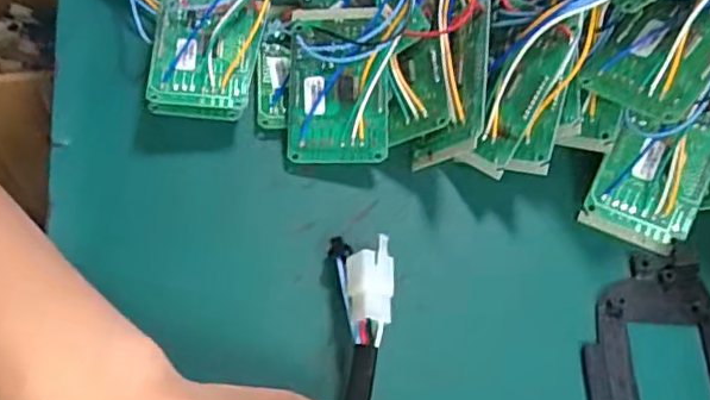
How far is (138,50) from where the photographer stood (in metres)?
0.35

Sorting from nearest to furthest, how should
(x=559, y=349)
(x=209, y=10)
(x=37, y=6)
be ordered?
(x=559, y=349) → (x=209, y=10) → (x=37, y=6)

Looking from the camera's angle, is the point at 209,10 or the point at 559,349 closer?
the point at 559,349

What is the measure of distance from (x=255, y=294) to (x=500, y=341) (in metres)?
0.11

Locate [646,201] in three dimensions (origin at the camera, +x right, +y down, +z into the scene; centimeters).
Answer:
(14.1, 0.1, 33.4)

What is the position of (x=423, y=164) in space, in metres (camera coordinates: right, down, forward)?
(0.033, -0.017, 0.329)

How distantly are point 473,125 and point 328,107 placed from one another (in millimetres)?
73

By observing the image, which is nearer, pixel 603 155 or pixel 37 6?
pixel 603 155

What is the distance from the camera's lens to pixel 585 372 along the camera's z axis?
30.6 cm

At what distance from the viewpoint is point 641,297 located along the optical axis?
32.1 cm

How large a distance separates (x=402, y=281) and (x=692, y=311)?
13.3 centimetres

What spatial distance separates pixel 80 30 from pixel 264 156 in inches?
5.36

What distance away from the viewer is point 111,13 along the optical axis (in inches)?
14.24

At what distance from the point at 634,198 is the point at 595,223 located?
0.072ft

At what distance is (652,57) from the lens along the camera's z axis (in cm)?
31.1

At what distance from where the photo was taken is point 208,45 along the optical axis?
339 millimetres

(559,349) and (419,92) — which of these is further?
(419,92)

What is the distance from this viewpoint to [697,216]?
33.3cm

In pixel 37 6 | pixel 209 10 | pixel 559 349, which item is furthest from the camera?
pixel 37 6

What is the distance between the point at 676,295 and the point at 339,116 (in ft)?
0.58

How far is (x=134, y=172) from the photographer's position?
327mm

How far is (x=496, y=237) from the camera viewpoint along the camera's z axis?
330 mm

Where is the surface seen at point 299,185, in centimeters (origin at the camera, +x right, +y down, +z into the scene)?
(-2.8, -0.7, 32.9)
